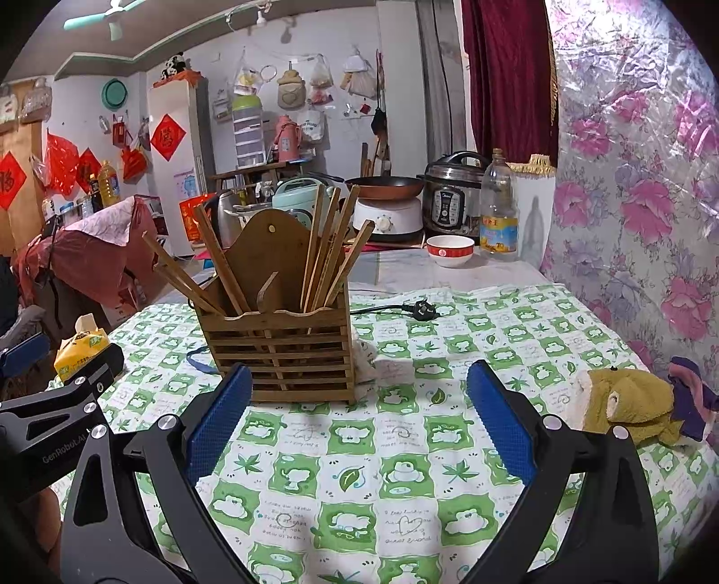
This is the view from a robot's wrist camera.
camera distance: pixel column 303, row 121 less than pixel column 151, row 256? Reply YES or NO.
NO

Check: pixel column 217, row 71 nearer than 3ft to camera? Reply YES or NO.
NO

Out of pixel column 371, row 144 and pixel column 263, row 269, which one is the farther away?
pixel column 371, row 144

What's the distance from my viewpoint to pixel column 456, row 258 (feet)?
2.0ft

